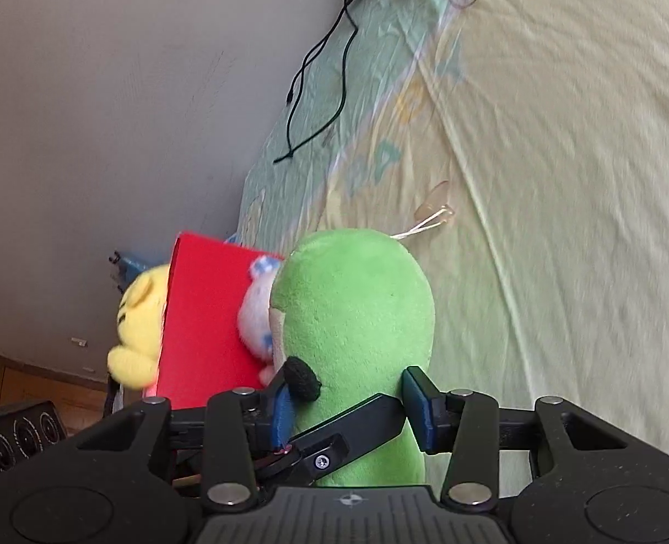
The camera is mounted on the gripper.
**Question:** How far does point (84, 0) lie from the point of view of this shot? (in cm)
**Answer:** 45.3 centimetres.

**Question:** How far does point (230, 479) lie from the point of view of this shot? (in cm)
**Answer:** 5.9 centimetres.

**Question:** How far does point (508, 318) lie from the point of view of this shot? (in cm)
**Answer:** 16.8 centimetres.

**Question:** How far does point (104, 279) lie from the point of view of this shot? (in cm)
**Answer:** 121.3 centimetres.

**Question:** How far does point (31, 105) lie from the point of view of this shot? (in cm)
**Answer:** 60.8 centimetres.

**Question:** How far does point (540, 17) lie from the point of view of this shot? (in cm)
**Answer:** 17.5 centimetres.

